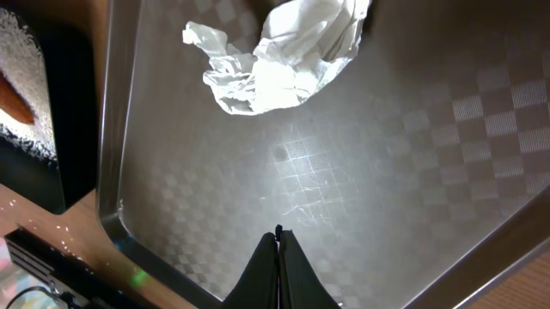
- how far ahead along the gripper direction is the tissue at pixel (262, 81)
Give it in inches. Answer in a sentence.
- The tissue at pixel (262, 81) lies ahead of the gripper tips, along the gripper axis, by 2.1 in.
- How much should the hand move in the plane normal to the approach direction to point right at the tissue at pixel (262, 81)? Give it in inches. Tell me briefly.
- Shift 0.2 in to the left and 1.9 in up.
